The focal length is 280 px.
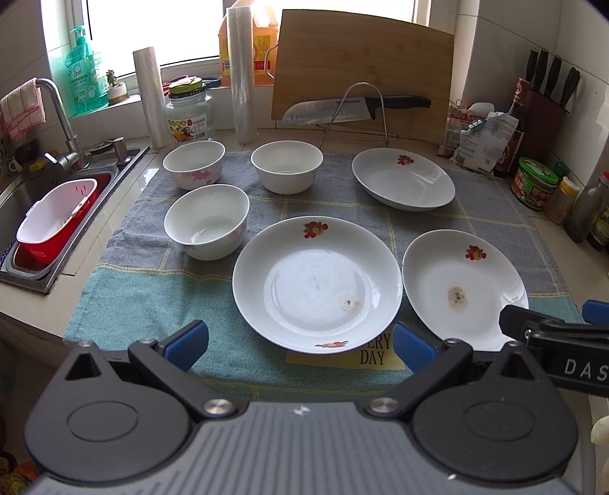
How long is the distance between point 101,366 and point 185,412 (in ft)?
0.127

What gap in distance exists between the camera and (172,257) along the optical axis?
342 mm

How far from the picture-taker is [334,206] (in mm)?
421

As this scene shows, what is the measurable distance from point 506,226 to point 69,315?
0.701 metres

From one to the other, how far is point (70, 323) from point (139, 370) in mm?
315

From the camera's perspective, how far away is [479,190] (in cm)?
47.7

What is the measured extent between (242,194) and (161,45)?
2.109ft

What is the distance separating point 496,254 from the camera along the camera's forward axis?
32.3 centimetres

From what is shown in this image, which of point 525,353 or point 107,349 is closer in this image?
point 525,353

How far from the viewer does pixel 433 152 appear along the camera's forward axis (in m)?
0.567

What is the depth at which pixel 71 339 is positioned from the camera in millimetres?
257

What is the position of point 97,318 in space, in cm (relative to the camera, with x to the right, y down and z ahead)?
(-25.5, 7.9, 28.2)

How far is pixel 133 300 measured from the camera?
0.996 ft

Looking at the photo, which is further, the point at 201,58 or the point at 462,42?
the point at 201,58

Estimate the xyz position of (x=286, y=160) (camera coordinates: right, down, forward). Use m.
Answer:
(-0.024, -0.159, 0.458)

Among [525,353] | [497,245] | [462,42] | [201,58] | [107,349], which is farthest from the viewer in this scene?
[201,58]

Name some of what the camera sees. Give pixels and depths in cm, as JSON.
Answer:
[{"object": "towel", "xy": [153, 289], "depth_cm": 31.4}]

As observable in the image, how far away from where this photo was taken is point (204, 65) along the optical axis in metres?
0.590
